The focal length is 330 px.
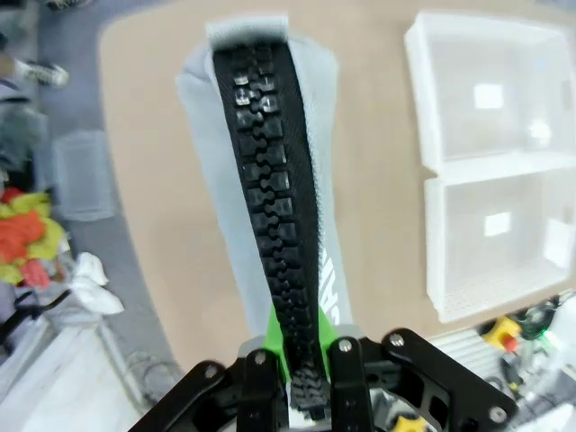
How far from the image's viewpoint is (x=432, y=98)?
377mm

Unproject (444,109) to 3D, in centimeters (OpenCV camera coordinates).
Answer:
(25.4, -17.9, 44.8)

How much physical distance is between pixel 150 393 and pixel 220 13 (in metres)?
1.804

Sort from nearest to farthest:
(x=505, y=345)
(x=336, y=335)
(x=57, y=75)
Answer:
1. (x=336, y=335)
2. (x=505, y=345)
3. (x=57, y=75)

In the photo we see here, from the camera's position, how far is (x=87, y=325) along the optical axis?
1383 mm

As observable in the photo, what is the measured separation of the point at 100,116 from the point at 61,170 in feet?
0.991

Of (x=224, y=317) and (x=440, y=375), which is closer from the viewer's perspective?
(x=440, y=375)

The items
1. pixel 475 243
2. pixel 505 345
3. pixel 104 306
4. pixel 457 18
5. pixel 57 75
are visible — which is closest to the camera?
pixel 457 18

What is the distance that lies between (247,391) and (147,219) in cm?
39.2

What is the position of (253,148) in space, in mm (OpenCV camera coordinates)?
(-9, -24, 101)

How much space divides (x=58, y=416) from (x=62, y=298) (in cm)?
58.4

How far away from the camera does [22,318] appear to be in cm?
126.2

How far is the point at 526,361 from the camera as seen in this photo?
2.258 feet

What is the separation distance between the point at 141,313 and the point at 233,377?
1.485 m

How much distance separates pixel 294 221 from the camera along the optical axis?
11.0 centimetres

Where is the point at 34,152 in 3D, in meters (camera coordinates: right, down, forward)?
(-1.085, -0.310, 1.118)

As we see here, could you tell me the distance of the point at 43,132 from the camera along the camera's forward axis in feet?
3.684

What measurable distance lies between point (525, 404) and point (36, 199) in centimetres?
198.9

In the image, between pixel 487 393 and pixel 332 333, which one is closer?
pixel 487 393

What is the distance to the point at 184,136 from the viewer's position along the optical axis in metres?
0.421

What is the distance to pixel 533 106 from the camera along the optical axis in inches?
16.74

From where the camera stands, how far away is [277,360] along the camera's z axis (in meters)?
0.117

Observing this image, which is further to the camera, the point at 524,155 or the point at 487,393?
the point at 524,155
